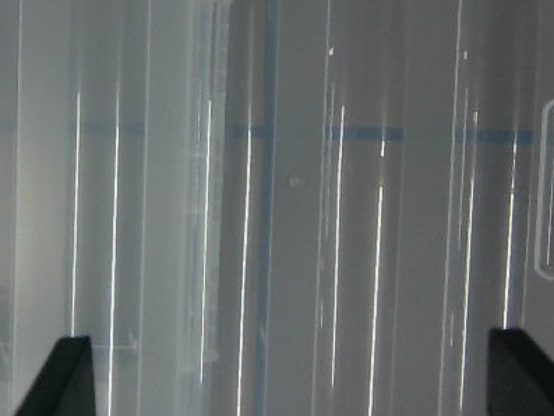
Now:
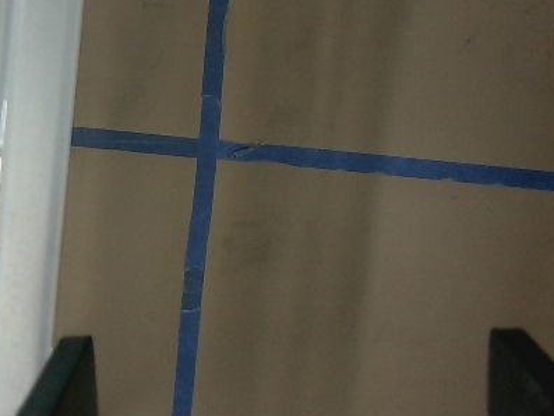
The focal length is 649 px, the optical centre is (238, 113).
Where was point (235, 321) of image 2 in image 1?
[297, 248]
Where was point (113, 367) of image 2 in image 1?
[217, 286]
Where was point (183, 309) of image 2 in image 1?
[262, 242]
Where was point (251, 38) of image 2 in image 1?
[295, 56]
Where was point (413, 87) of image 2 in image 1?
[404, 81]
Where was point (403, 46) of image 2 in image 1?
[395, 55]
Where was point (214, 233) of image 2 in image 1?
[279, 189]
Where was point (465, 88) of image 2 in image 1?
[438, 79]
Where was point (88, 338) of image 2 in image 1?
on the gripper
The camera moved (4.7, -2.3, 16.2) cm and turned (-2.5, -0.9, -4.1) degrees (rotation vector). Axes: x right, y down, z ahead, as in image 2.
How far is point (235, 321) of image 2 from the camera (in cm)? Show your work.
Match in image 1: (297, 248)
Lens distortion: small
With the camera's turn undone = (297, 248) rotated by (2.5, 0.9, 4.1) degrees = (298, 223)
Disparity in y = 223 − 321 = -98 px
Pixels from centre = 223 − 113 = 110 px
Depth = (focal length × move down − pixels from centre × move ahead) / disparity = (649 × (-2.3) − 110 × 16.2) / (-98) = (-1492.7 − 1782) / (-98) = -3274.7 / (-98) = 33.4 cm
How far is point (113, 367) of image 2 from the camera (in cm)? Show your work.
Match in image 1: (217, 286)
Lens distortion: small
With the camera's turn undone = (217, 286) rotated by (2.5, 0.9, 4.1) degrees = (216, 254)
Disparity in y = 254 − 367 = -113 px
Pixels from centre = 254 − 113 = 141 px
Depth = (focal length × move down − pixels from centre × move ahead) / disparity = (649 × (-2.3) − 141 × 16.2) / (-113) = (-1492.7 − 2284.2) / (-113) = -3776.9 / (-113) = 33.4 cm
